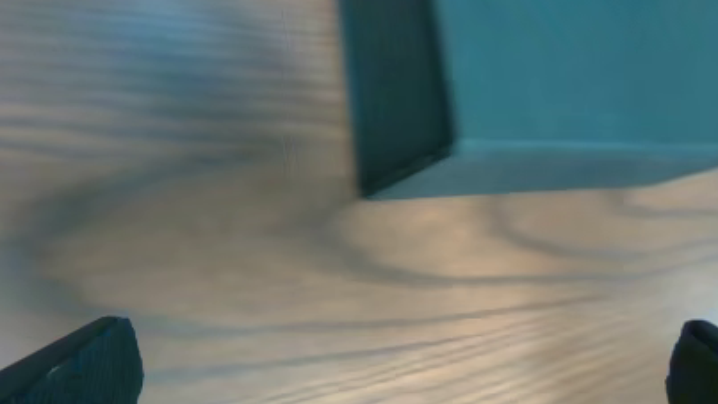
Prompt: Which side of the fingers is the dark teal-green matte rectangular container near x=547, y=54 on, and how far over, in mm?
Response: 57 to the right

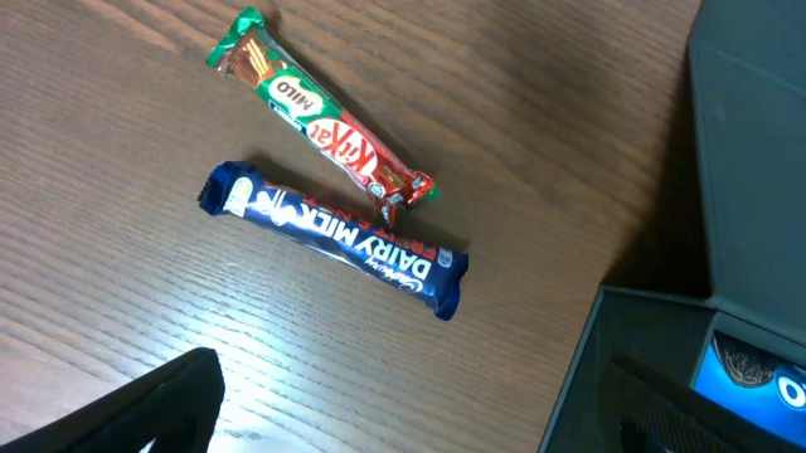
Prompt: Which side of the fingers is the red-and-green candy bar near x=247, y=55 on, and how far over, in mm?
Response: 80 to the left

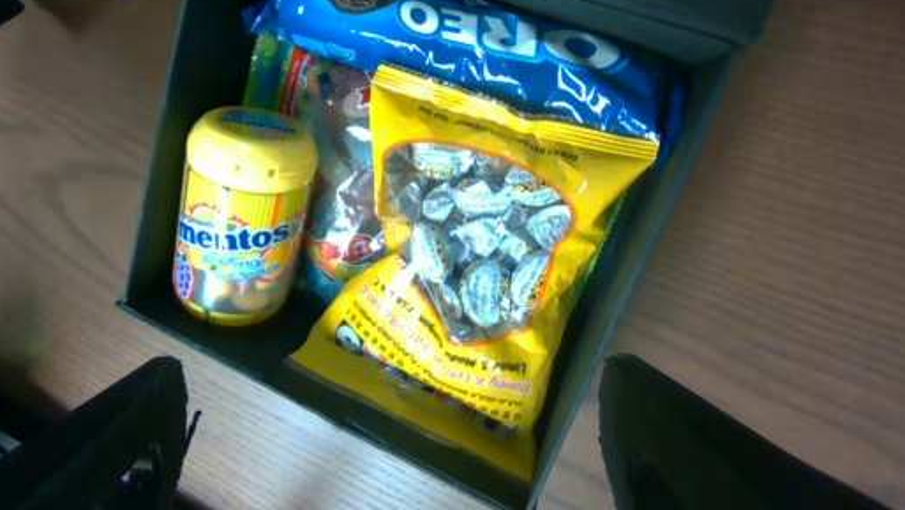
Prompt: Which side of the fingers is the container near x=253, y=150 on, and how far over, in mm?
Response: 56 to the left

